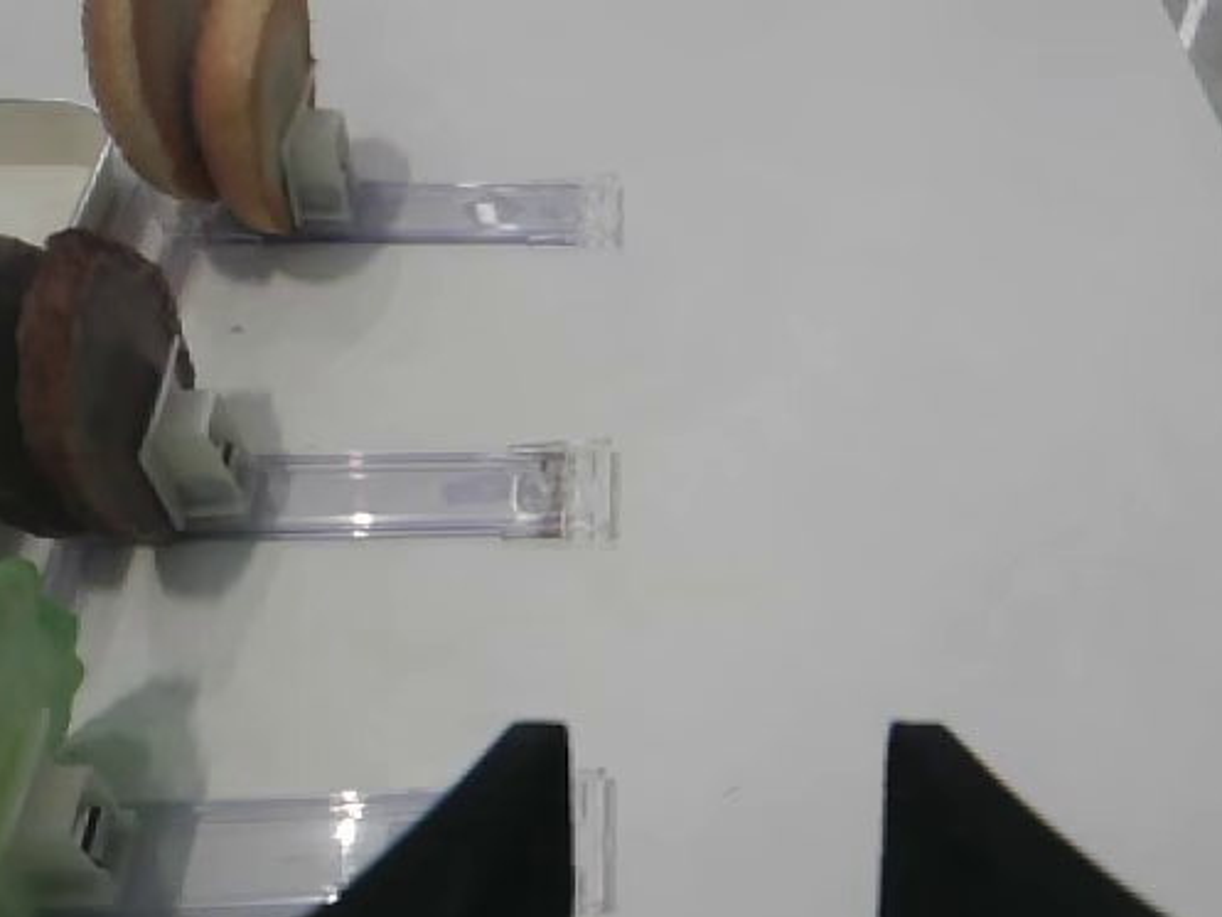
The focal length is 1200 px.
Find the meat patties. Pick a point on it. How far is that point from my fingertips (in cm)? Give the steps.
Where the fingertips would meet: at (725, 798), depth ≈ 12.2 cm
Meat patties: at (60, 379), depth ≈ 31.8 cm
Forward = object depth - fingertip depth = 31.8 - 12.2 = 19.6 cm
Right of the fingertips ≈ -17.5 cm
Down from the fingertips ≈ -7.1 cm
Straight-line distance = √(forward² + right² + down²) = √(19.6² + (-17.5)² + (-7.1)²) = 27.2 cm
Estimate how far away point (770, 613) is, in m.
0.383
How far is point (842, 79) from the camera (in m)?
0.554
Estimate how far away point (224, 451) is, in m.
0.386
